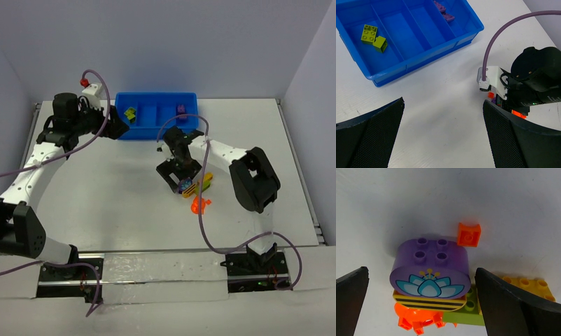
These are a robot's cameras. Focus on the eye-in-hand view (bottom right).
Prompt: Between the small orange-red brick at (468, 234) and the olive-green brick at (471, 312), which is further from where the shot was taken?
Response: olive-green brick

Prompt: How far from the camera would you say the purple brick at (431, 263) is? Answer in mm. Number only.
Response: 136

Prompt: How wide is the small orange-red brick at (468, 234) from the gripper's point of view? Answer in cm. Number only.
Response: 1.7

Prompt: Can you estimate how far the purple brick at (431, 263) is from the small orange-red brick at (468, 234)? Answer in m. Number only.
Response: 0.036

